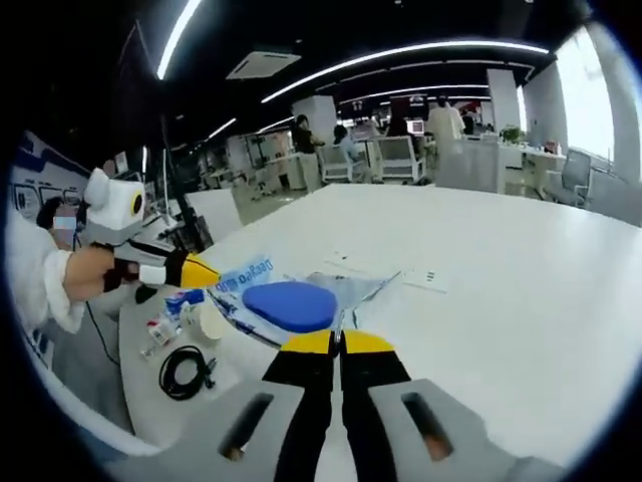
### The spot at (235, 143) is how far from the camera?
4609 millimetres

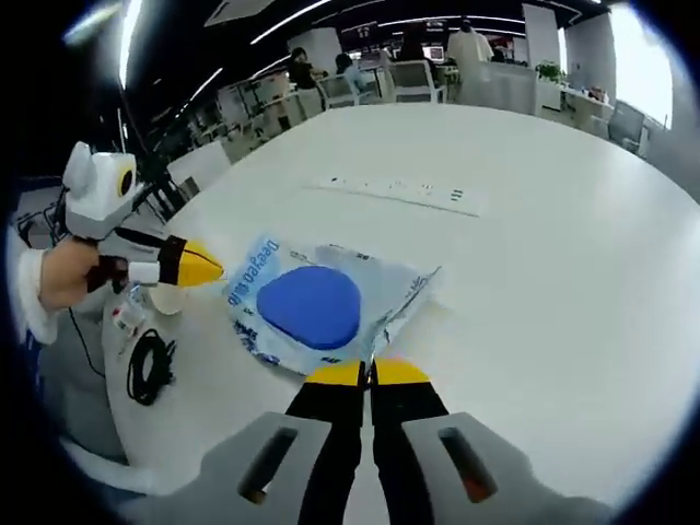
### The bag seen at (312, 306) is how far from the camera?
193 millimetres

